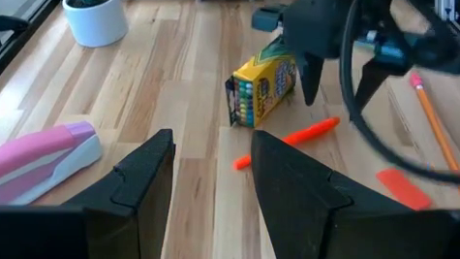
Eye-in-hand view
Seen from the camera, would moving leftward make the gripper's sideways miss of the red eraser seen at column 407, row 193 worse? yes
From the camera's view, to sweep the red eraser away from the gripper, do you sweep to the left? no
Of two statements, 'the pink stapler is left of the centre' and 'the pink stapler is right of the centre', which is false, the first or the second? the second
